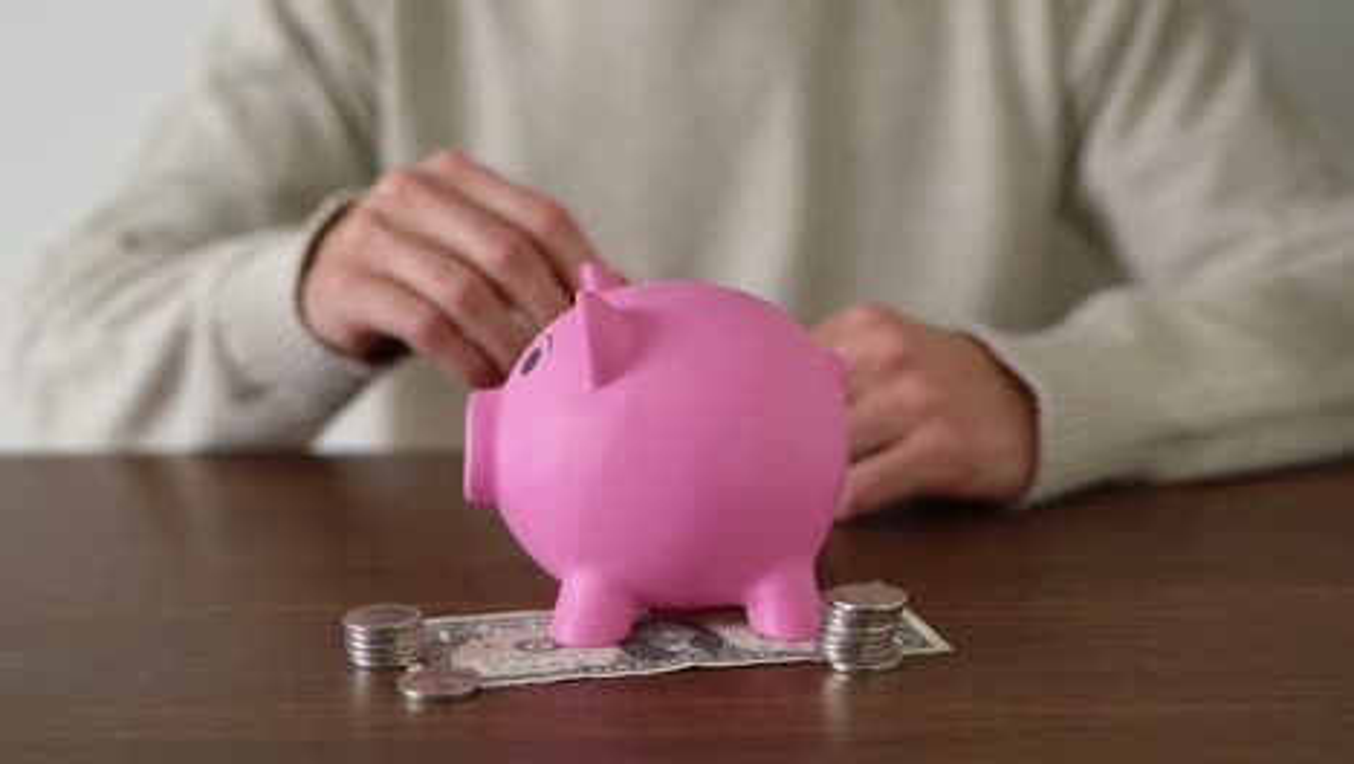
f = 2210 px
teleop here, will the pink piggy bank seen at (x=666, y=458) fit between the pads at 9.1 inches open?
Yes.
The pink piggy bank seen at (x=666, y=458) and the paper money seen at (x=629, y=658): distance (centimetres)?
~6.2 centimetres.
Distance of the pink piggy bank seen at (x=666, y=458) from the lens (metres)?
~0.635 metres.
